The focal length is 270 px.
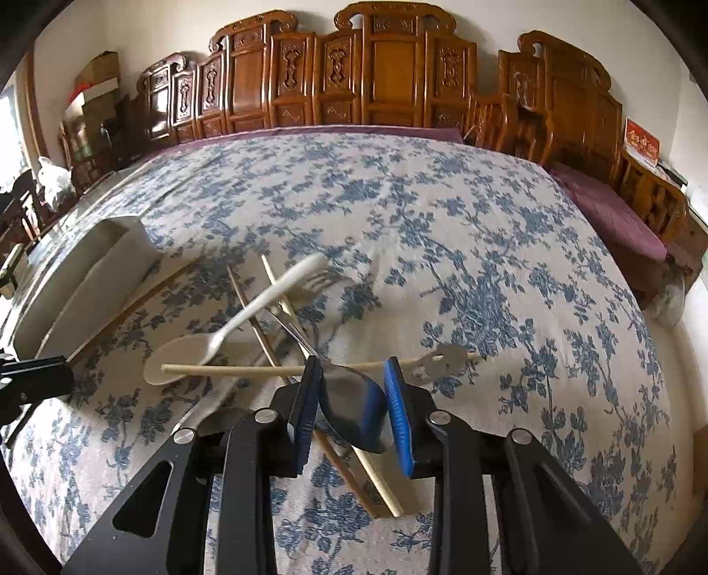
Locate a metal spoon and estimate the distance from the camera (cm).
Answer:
[354, 407], 10.9 cm

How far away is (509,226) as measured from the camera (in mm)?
269

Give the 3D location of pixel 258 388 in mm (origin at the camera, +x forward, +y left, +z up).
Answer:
(156, 58, -56)

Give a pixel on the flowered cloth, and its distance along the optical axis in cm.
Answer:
(486,247), 24.1 cm

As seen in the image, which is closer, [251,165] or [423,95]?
[251,165]

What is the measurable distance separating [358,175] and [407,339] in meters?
0.264

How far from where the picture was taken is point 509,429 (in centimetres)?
13.0

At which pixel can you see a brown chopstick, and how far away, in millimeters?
[252,318], 185 millimeters

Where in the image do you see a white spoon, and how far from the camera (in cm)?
(212, 345), 17.1 cm

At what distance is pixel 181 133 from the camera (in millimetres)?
1154

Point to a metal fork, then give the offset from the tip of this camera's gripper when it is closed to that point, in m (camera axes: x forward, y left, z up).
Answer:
(321, 281), offset (0.087, 0.025, 0.051)

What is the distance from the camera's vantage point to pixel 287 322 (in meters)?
0.183

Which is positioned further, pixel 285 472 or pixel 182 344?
pixel 182 344

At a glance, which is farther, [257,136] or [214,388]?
[257,136]

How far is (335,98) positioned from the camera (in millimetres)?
963

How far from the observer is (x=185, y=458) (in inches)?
2.18

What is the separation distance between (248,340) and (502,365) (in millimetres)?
175

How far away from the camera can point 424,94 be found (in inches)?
34.41

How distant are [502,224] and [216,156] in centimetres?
56.8

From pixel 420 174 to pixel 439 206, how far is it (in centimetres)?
9.8

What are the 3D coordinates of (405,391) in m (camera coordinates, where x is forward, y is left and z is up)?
(0.095, -0.019, -0.034)

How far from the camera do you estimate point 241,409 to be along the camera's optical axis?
14.3 centimetres
